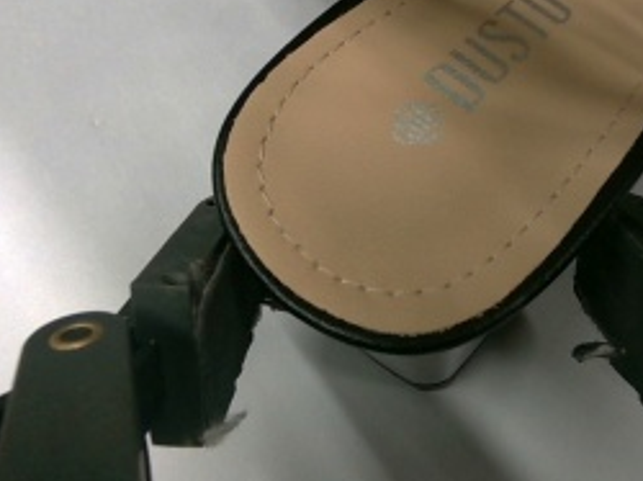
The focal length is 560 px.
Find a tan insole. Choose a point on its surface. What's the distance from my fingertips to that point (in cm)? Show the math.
Where the fingertips would meet: pixel (416, 222), depth ≈ 11.2 cm
Tan insole: pixel (435, 132), depth ≈ 7.9 cm
Forward = object depth − fingertip depth = 7.9 − 11.2 = -3.3 cm
Right of the fingertips ≈ 0.0 cm
Down from the fingertips ≈ -1.5 cm
Distance = √(forward² + right² + down²) = √((-3.3)² + 0.0² + (-1.5)²) = 3.6 cm
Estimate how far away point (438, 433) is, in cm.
11.4
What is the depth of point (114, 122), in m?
0.142
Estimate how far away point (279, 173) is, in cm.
7.5
